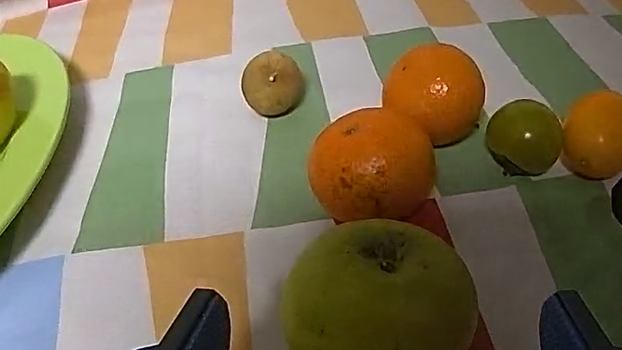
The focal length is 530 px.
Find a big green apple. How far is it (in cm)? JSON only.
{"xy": [379, 308], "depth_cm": 11.6}
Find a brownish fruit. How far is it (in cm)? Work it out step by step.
Position in the image: (271, 84)
Edges: (258, 54), (287, 113)
Size in pixels = sqrt((287 - 258)^2 + (113 - 54)^2) = 66 px
Real size ≈ 2.8 cm
Distance from the camera = focal length * real size / size in pixels = 530 * 2.8 / 66 = 22.5 cm
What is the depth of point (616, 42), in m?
0.275
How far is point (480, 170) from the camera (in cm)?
20.3
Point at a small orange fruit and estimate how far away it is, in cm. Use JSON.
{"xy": [600, 133], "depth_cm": 18.7}
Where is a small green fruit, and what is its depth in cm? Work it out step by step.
Position in the image: (524, 135)
Edges: (524, 99), (524, 175)
Size in pixels = 175 - 99 = 76 px
Real size ≈ 2.8 cm
Distance from the camera = focal length * real size / size in pixels = 530 * 2.8 / 76 = 19.5 cm
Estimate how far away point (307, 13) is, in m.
0.289
